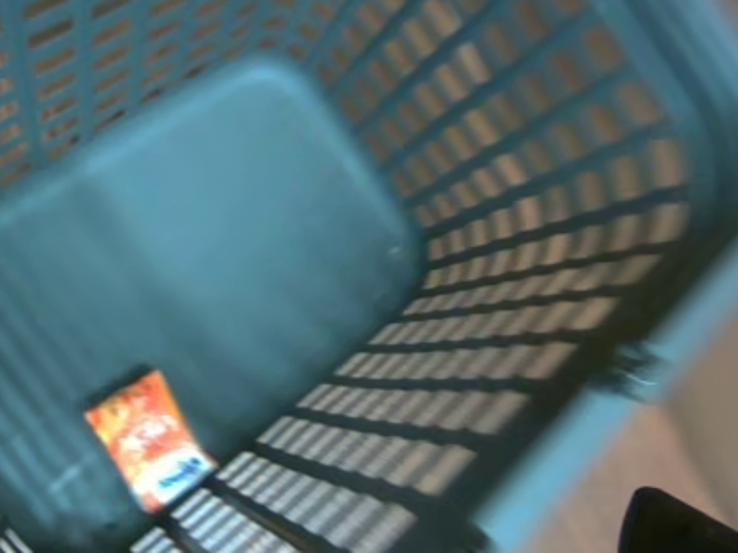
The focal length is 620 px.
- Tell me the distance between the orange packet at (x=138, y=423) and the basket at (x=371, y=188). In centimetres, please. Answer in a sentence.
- In the real scene, the orange packet at (x=138, y=423) and the basket at (x=371, y=188) are separated by 25.5 cm, point to point.
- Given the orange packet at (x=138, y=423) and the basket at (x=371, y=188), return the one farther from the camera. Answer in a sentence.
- Between the orange packet at (x=138, y=423) and the basket at (x=371, y=188), the greater distance from the camera belongs to the basket.
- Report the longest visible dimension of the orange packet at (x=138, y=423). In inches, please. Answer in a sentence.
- In the real world, the longest dimension of the orange packet at (x=138, y=423) is about 2.9 in.
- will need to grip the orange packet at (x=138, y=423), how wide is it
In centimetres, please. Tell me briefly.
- Edge to edge, the orange packet at (x=138, y=423) spans 4.8 cm.
